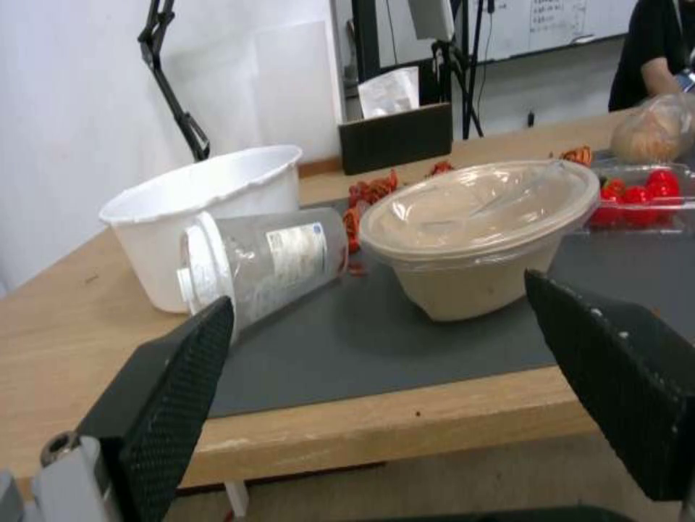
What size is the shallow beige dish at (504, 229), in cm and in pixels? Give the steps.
Real size ≈ 15.7 cm
Edges: (394, 269), (597, 196)
Size in the image = √((597 - 394)² + (269 - 196)²) = 216 px
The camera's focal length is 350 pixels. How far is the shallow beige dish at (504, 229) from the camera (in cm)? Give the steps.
Distance = focal length × real size / size in the image = 350 × 15.7 / 216 = 25.4 cm
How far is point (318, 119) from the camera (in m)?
0.78
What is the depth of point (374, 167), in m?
0.73
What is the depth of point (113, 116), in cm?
79.8
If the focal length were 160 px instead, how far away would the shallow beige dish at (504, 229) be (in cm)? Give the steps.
Distance = focal length × real size / size in the image = 160 × 15.7 / 216 = 11.6 cm
